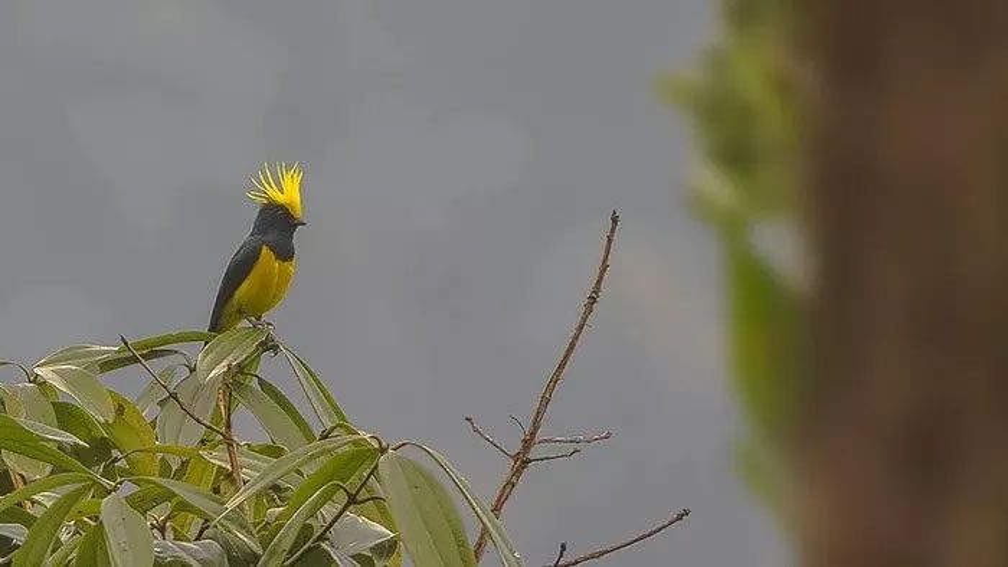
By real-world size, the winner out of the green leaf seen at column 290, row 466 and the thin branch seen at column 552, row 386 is the thin branch.
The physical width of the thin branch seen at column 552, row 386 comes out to 0.01 m.
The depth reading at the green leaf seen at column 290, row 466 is 2.22 m.
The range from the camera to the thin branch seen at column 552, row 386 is 2.39 m.
